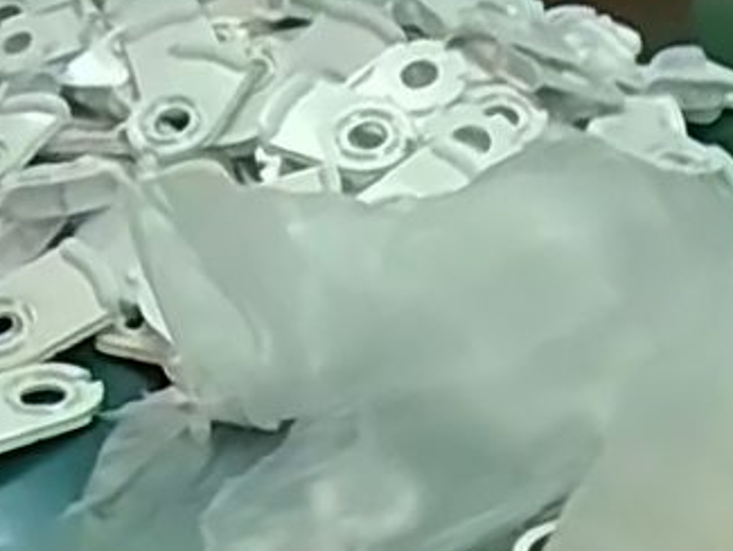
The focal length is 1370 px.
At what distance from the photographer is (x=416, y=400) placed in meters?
0.541

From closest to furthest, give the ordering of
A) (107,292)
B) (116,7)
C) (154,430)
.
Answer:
(154,430)
(107,292)
(116,7)

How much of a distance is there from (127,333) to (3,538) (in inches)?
5.76

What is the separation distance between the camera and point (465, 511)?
55.4 centimetres

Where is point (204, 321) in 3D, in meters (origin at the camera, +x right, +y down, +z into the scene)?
(-0.057, 0.016, 0.485)

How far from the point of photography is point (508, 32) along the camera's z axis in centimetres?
84.9

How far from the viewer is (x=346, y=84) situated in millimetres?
789

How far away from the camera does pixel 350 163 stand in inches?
29.00

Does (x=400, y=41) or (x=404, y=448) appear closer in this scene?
(x=404, y=448)

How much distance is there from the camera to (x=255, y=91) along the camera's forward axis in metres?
0.821

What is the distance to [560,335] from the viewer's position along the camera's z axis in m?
0.537

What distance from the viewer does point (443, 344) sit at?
1.739ft

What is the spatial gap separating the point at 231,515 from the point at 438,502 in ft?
0.308

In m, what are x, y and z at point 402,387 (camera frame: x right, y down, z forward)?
(0.014, 0.044, 0.538)

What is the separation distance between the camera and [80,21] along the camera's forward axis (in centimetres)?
97.1

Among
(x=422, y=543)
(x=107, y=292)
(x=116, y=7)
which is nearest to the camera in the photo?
(x=422, y=543)

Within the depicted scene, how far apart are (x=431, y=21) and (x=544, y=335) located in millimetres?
396

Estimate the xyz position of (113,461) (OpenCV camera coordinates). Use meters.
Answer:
(-0.106, 0.079, 0.584)

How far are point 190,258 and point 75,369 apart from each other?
20.3cm

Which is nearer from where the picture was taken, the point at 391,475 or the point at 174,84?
the point at 391,475

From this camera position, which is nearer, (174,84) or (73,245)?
(73,245)

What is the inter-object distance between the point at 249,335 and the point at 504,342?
10.7 cm

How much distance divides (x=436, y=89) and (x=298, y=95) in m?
0.079
